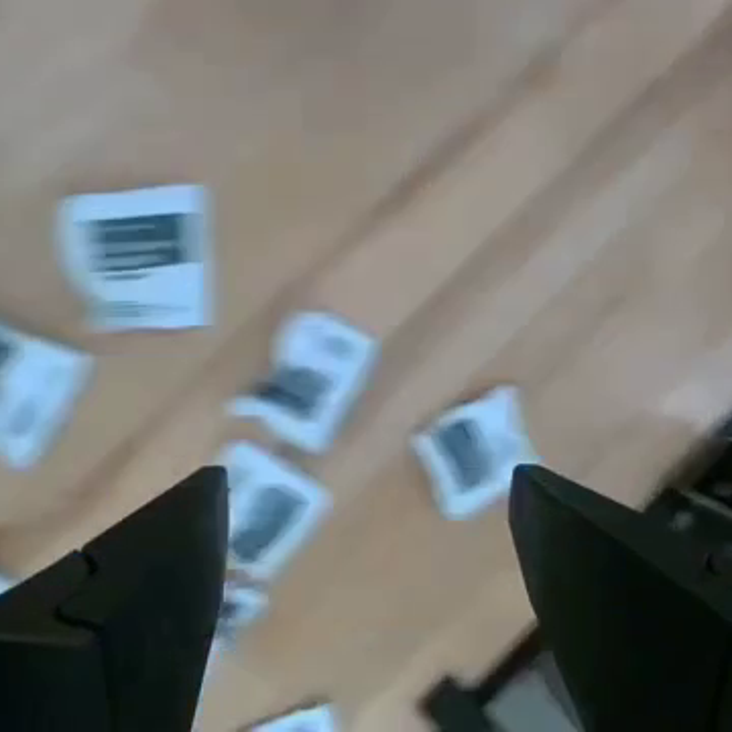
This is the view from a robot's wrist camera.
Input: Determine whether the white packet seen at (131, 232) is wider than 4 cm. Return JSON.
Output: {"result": true}
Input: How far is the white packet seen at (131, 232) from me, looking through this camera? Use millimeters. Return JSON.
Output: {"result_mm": 243}
